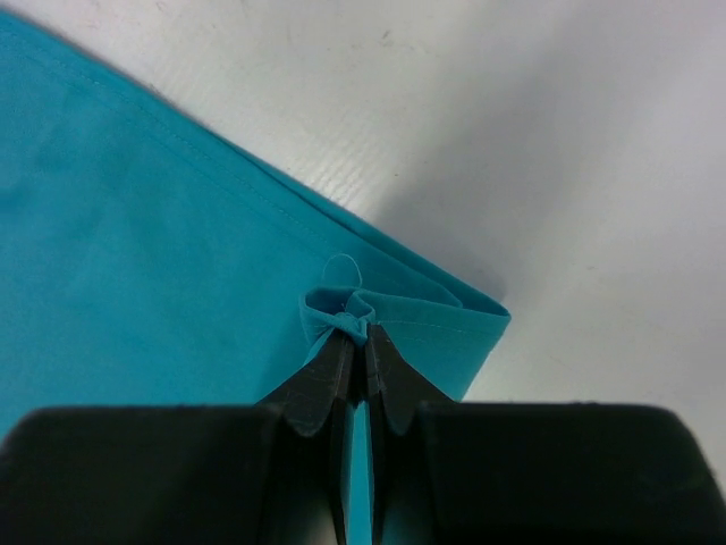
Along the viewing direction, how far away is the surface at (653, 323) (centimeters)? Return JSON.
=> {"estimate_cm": 20.5}
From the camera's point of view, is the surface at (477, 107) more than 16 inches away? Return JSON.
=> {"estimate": false}
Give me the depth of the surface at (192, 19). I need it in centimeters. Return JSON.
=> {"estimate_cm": 19.0}
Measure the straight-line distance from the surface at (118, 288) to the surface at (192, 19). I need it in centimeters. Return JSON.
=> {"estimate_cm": 13.1}
